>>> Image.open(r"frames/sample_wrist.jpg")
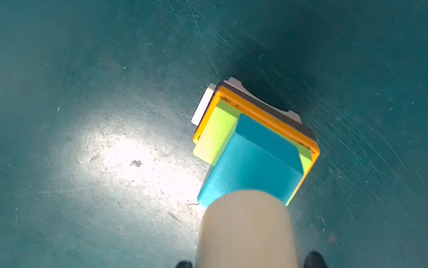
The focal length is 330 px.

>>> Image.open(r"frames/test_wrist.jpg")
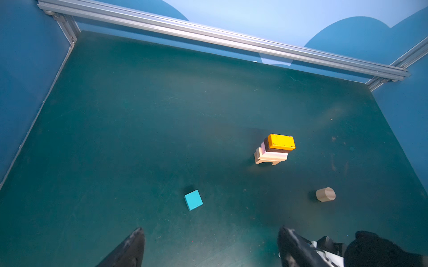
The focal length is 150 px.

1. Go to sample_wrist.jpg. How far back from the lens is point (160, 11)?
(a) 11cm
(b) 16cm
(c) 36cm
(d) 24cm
d
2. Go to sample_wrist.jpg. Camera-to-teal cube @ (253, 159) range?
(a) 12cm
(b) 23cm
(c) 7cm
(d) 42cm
a
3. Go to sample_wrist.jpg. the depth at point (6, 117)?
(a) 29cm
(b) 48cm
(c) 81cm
a
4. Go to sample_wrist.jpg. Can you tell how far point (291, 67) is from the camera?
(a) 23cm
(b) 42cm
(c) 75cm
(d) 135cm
a
